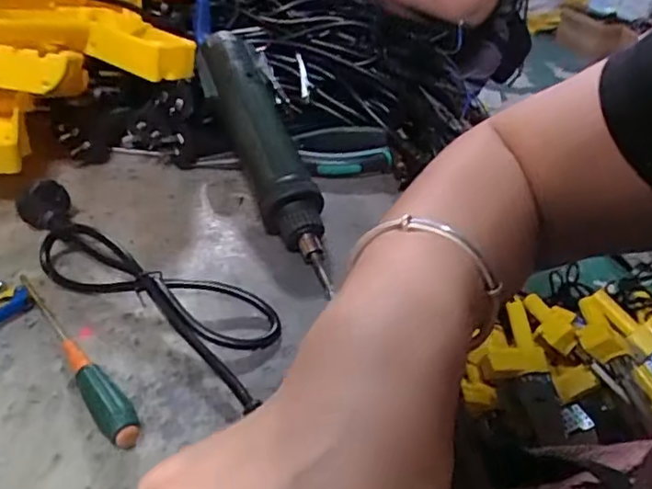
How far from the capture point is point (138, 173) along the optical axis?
1.579ft

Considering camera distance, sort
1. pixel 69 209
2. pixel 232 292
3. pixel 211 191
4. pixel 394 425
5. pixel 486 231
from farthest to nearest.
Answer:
pixel 211 191
pixel 69 209
pixel 232 292
pixel 486 231
pixel 394 425

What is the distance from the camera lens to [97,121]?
1.701 feet

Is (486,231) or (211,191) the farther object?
(211,191)

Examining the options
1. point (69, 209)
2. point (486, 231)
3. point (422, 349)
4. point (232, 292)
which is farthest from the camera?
point (69, 209)

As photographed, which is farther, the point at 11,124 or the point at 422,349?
the point at 11,124

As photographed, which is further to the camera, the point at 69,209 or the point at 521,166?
the point at 69,209

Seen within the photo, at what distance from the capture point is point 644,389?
112.2cm

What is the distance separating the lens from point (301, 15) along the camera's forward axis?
1.946ft

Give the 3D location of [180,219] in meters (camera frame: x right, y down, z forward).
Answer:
(-0.103, -0.018, 0.431)

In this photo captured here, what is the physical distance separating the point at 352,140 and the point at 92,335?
10.67 inches

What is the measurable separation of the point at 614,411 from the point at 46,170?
1183mm

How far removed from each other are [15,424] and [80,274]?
10.9 centimetres

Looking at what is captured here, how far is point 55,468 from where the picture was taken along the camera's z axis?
27.2cm

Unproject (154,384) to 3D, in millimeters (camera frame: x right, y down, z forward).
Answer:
(-88, 72, 313)

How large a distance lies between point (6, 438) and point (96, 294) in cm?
9.9

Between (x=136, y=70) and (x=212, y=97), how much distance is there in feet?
0.195

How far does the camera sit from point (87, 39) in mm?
460

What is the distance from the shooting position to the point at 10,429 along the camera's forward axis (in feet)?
0.936

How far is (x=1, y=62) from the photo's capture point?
38.7 cm

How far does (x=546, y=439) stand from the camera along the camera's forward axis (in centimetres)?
114.5

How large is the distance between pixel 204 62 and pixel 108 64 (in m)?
0.075

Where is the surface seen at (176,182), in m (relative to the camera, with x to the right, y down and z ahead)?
(-0.118, -0.049, 0.478)
